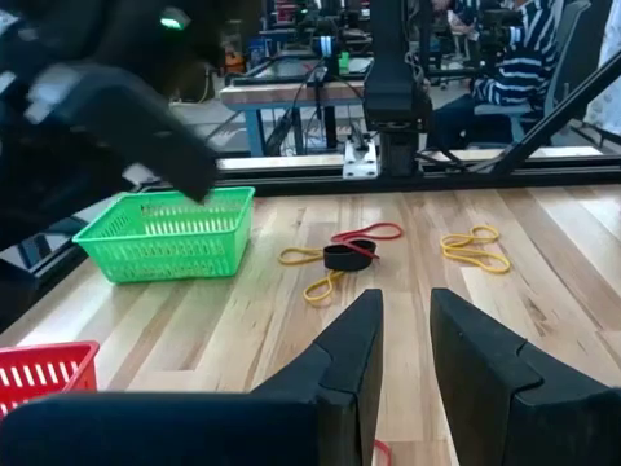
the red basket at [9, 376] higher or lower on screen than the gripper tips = Lower
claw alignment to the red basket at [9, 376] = Left: 235 millimetres, down: 113 millimetres
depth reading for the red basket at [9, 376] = 256 millimetres
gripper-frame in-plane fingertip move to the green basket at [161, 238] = Left: 206 millimetres, down: 78 millimetres
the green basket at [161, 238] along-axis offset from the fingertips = 263 millimetres
